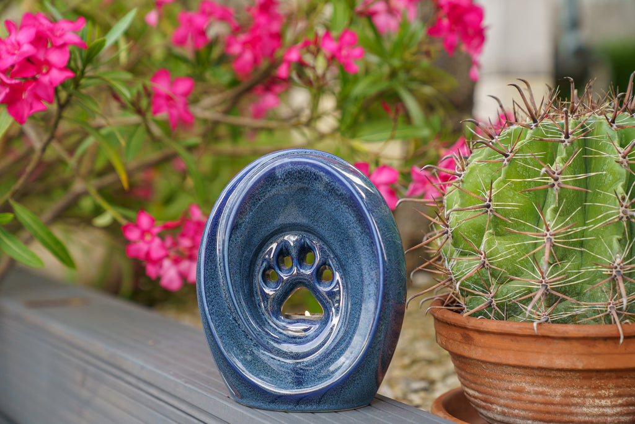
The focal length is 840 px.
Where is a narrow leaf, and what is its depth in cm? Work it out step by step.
Location: (106, 151)
Endpoints: (72, 118), (128, 188)
Apparent size = sqrt((128 - 72)^2 + (188 - 118)^2) = 90 px
Physical size: about 9.0 cm
Depth = focal length * physical size / apparent size = 840 * 9.0 / 90 = 84.0 cm
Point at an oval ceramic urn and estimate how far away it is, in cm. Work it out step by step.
Location: (315, 257)
Endpoints: (296, 151), (306, 410)
Apparent size = sqrt((306 - 296)^2 + (410 - 151)^2) = 259 px
Physical size: about 21.0 cm
Depth = focal length * physical size / apparent size = 840 * 21.0 / 259 = 68.1 cm
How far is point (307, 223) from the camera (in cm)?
68.7
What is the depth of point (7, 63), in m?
0.733
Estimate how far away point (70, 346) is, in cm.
89.9
